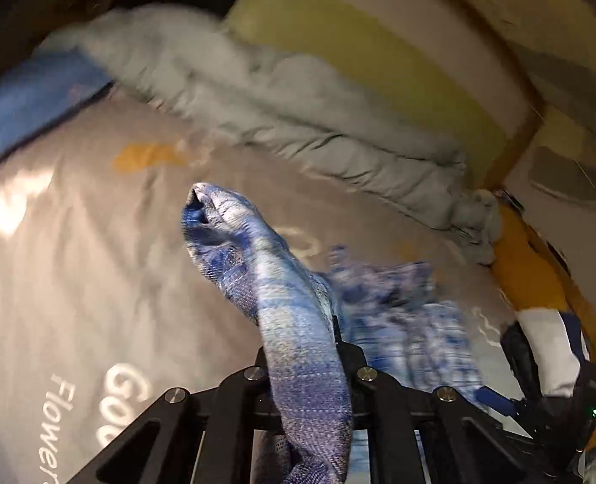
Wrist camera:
Please tell me the depth of the point at (x=373, y=182) as seen from the camera.
A) 46.6 inches
B) 15.8 inches
C) 80.0 inches
D) 27.1 inches
Answer: D) 27.1 inches
Need depth of the point at (x=142, y=327) from the camera.
A) 1.7 inches
B) 16.2 inches
C) 3.7 inches
D) 7.7 inches
Answer: D) 7.7 inches
Does the point at (x=455, y=147) fall at a range of less than 60 inches from the camera?
A) Yes
B) No
Answer: A) Yes
Find the depth of the point at (x=465, y=281).
A) 14.6 inches
B) 24.3 inches
Answer: B) 24.3 inches
Please compare the point at (x=96, y=312) and the point at (x=476, y=182) and say which is nearer to the camera.
A) the point at (x=476, y=182)
B) the point at (x=96, y=312)
Answer: B) the point at (x=96, y=312)
